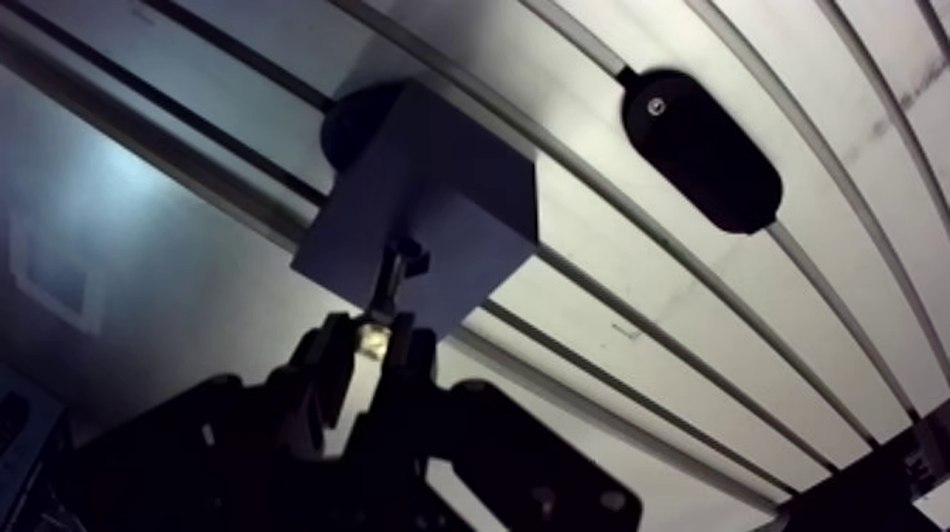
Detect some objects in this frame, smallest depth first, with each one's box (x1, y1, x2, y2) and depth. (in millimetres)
dark blue box: [293, 82, 537, 337]; 190 mm
black oval device: [621, 71, 782, 233]; 227 mm
black round object: [321, 83, 404, 174]; 240 mm

